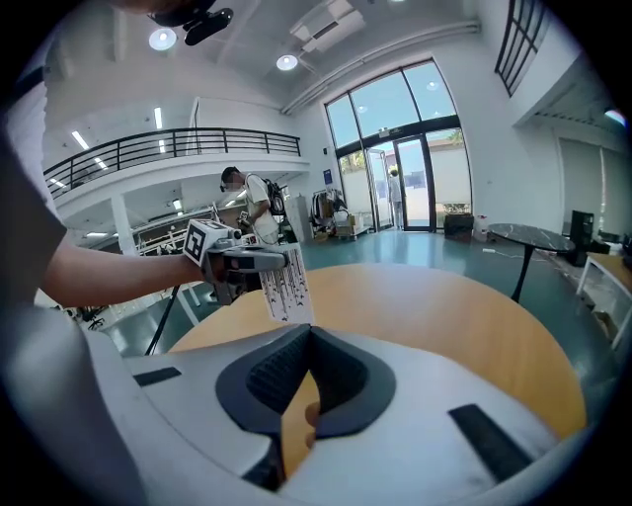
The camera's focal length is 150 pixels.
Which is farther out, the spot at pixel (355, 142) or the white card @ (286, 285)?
The spot at pixel (355, 142), by depth.
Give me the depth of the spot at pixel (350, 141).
Its depth is about 10.9ft.
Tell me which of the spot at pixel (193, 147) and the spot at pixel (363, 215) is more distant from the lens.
The spot at pixel (363, 215), it's more distant.
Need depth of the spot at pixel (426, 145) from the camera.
I'd estimate 7.5ft.
